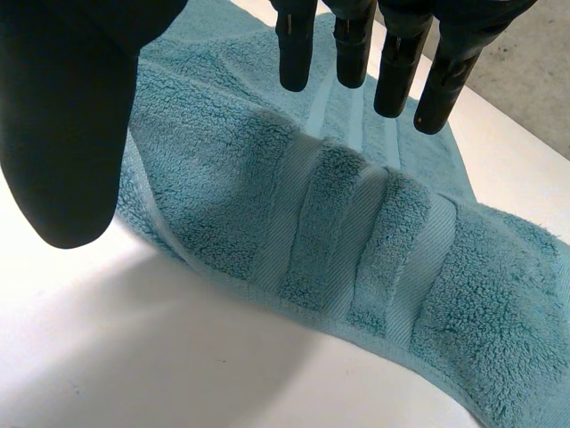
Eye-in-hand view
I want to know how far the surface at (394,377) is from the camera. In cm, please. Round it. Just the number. 17
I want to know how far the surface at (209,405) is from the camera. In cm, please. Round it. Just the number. 14
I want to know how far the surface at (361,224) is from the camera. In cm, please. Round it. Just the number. 18
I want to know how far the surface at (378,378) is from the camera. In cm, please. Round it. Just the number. 17
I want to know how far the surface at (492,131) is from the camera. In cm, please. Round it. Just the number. 52
